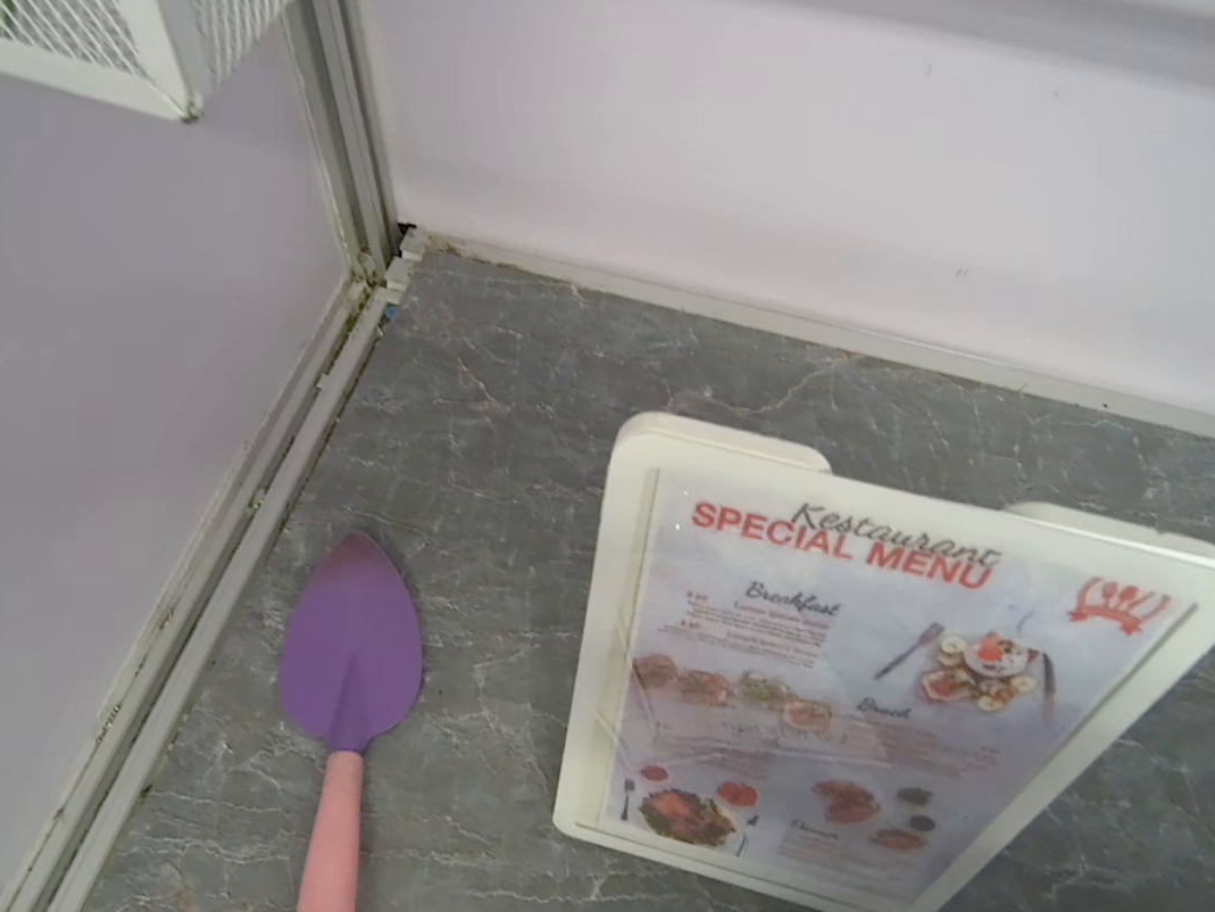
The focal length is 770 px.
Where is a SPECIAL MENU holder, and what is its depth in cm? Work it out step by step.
Position in the image: (864, 663)
Edges: (584, 625), (1102, 749)
Apparent size = √((1102 - 584)² + (749 - 625)²) = 533 px
Real size ≈ 16.7 cm
Depth = focal length · real size / apparent size = 770 · 16.7 / 533 = 24.1 cm
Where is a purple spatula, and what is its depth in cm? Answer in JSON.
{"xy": [349, 672], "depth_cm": 39.1}
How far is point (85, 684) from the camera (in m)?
0.39
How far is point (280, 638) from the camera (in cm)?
40.8
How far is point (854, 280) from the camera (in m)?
0.50
